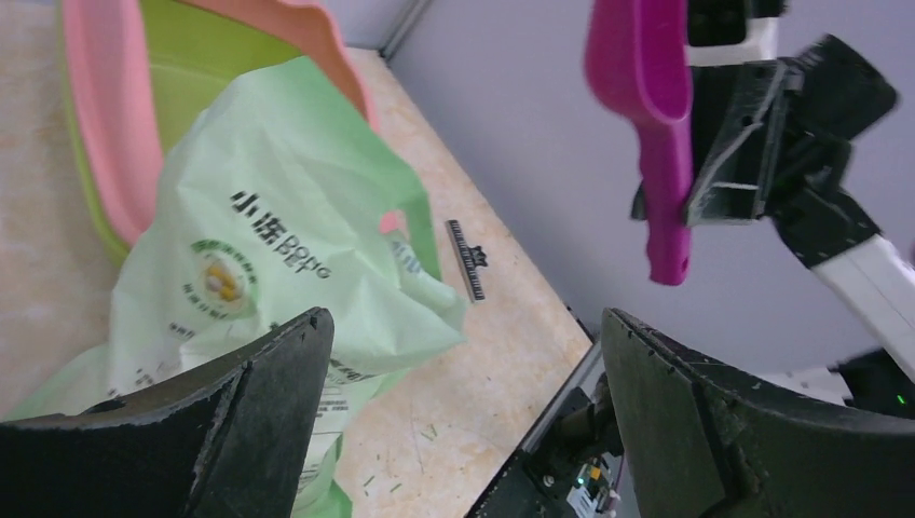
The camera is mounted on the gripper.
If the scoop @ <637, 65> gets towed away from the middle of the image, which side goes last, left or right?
left

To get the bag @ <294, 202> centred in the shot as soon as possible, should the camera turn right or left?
left

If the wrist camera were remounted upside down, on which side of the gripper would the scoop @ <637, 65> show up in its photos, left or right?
left

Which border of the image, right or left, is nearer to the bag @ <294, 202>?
left

